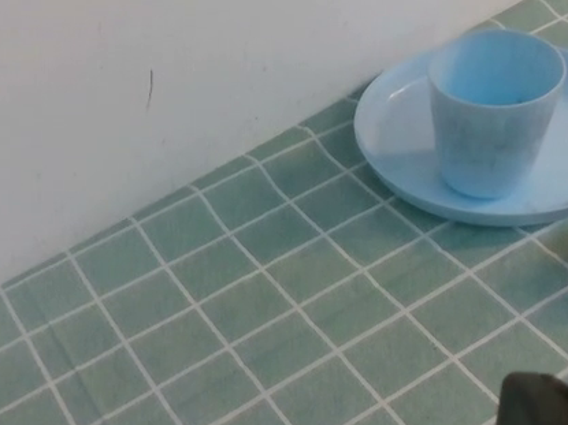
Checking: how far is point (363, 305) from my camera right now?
Along the camera's viewing axis, point (363, 305) is 511 millimetres out.

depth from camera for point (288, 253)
Looking through the camera, point (288, 253) is about 548 millimetres away.

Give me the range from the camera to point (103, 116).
Along the camera's viewing axis, point (103, 116) is 525 millimetres out.

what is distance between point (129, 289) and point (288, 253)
From point (129, 289) to point (288, 253) it is 107 millimetres.

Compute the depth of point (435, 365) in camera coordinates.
Point (435, 365) sits 476 millimetres from the camera.

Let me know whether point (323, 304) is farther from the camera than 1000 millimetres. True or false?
False.

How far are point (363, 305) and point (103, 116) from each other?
Point (103, 116) lies at a distance from point (363, 305) of about 202 millimetres.

